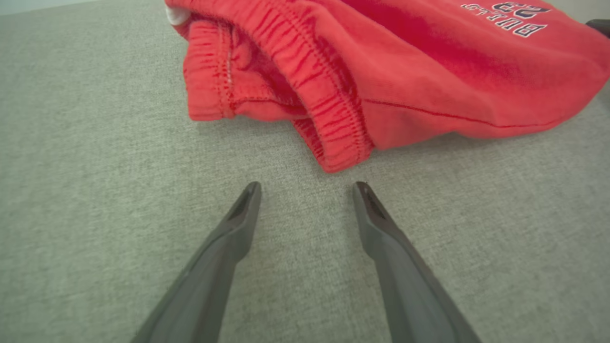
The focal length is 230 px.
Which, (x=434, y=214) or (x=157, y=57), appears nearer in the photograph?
(x=434, y=214)

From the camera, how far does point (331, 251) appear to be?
0.297 ft

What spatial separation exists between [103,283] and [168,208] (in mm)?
33

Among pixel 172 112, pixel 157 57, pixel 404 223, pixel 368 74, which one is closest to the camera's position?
pixel 368 74

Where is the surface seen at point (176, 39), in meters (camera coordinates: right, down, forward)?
(-0.085, -0.083, 0.151)

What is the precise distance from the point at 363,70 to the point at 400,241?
55 mm

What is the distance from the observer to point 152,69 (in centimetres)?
13.4

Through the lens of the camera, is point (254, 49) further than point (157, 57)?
No

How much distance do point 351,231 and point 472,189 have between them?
2.44 inches

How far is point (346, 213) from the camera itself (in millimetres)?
97

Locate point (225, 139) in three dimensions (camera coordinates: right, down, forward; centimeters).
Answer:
(-3.8, -1.2, 11.1)

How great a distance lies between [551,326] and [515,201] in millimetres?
51

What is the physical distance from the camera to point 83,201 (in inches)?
3.70

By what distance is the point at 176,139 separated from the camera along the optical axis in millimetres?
110

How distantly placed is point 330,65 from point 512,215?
10.6cm

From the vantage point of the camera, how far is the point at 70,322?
7.5cm

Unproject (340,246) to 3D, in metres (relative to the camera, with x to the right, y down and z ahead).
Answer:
(0.014, 0.032, 0.092)

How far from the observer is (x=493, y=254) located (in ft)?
0.311

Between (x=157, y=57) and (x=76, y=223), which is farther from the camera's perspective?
(x=157, y=57)

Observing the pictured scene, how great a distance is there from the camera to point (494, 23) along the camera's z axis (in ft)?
0.489

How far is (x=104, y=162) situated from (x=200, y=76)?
6.2 cm

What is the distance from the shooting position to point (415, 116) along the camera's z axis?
8.6 centimetres

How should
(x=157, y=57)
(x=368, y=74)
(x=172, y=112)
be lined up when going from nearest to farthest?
(x=368, y=74), (x=172, y=112), (x=157, y=57)
